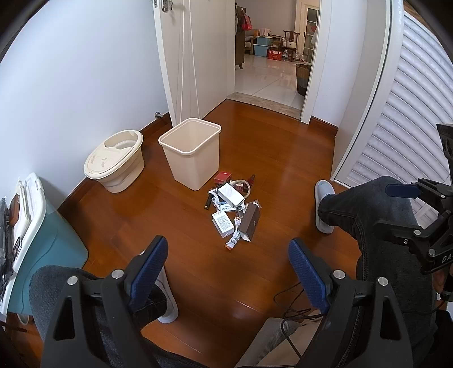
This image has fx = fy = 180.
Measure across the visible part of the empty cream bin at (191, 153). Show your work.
Actual size ≈ 32.1 cm
Edge pixels: (183, 120), (209, 179)
Size in the image = sqrt((209 - 183)^2 + (179 - 120)^2) = 64 px
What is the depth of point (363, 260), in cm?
21.5
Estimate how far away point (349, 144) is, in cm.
67.5
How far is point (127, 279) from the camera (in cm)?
6.8
